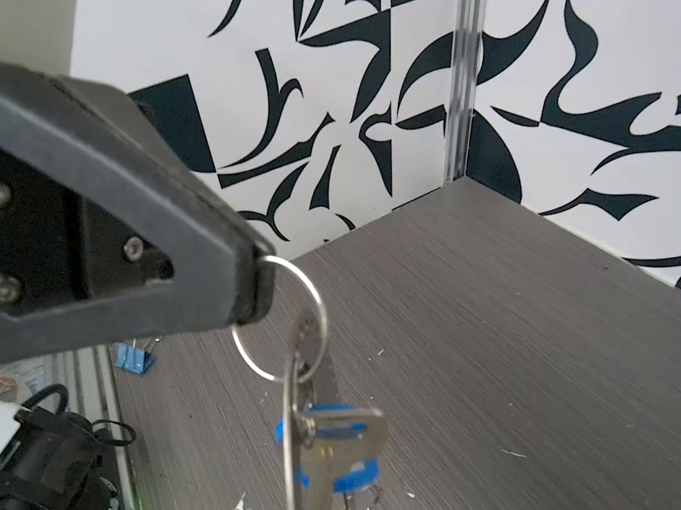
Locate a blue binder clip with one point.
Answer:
(134, 355)

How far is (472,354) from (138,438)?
1.416 feet

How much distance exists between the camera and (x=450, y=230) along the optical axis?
739mm

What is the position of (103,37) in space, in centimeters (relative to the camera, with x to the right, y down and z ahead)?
(-28.4, -24.2, 50.3)

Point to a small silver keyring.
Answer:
[323, 318]

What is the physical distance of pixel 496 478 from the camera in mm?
417

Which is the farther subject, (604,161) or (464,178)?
(464,178)

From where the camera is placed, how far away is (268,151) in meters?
0.688

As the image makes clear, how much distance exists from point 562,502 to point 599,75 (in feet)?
1.724

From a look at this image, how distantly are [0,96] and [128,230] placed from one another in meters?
0.045

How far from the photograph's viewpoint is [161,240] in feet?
0.261

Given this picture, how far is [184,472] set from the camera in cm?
44.2

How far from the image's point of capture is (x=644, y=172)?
619 millimetres

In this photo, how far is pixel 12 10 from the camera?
0.111 m

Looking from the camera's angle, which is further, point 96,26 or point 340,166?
point 340,166

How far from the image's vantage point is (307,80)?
26.46 inches

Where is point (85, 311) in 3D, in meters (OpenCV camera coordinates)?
(-0.057, 0.012, 0.087)

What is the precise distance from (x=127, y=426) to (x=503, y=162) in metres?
0.742

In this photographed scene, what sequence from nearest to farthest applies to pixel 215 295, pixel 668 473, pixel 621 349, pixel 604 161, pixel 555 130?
pixel 215 295, pixel 668 473, pixel 621 349, pixel 604 161, pixel 555 130
